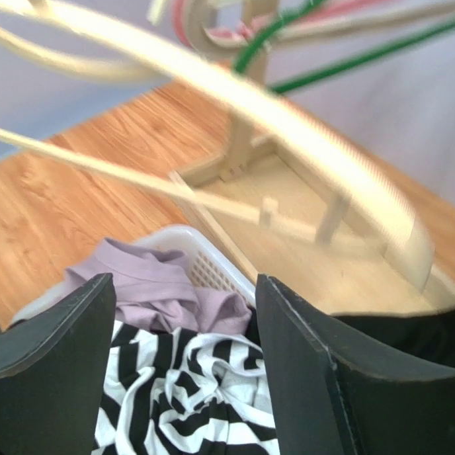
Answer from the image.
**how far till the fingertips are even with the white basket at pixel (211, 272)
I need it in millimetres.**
Approximately 229 mm

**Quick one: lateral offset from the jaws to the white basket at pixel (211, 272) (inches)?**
Right: 1.2 in

